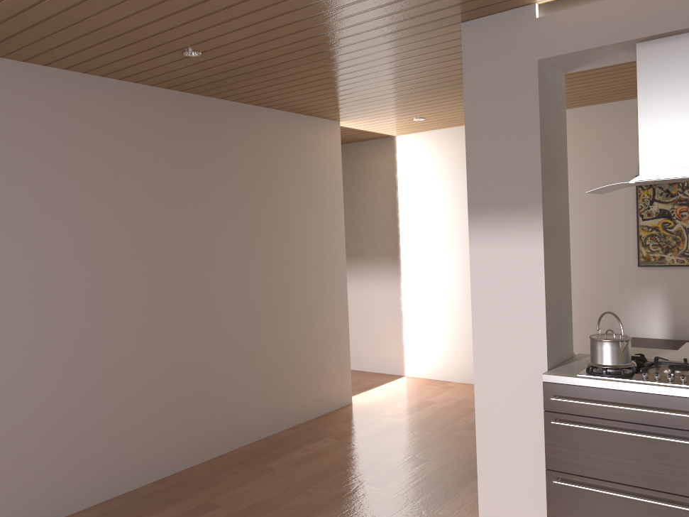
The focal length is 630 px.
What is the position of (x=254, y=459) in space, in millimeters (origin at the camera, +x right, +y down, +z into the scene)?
(-664, 1482, 4629)

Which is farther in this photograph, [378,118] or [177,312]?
[378,118]

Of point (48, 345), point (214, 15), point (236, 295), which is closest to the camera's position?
point (214, 15)

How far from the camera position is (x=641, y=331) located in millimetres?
5591

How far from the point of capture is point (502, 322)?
325 cm

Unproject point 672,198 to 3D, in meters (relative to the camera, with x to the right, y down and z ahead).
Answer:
(2.79, -0.51, 5.37)

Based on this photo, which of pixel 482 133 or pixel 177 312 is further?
pixel 177 312

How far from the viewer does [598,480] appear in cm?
292

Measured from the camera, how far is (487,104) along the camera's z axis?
10.6 feet

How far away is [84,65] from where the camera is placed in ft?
12.3

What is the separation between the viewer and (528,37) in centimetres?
308

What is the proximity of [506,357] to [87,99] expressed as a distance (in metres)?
2.95

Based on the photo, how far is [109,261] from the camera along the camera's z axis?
13.3 ft

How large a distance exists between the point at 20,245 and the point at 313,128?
2834 mm

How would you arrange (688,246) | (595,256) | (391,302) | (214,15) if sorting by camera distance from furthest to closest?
1. (391,302)
2. (595,256)
3. (688,246)
4. (214,15)

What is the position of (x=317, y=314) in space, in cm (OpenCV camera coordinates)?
(-24, 51, 568)

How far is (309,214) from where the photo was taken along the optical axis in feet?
18.4

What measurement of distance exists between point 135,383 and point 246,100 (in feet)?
7.45

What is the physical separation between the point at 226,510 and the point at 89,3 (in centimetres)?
286

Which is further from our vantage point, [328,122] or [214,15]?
[328,122]

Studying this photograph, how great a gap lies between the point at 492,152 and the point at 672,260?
3030 millimetres

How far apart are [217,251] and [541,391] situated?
103 inches

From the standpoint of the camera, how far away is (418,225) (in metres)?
6.92
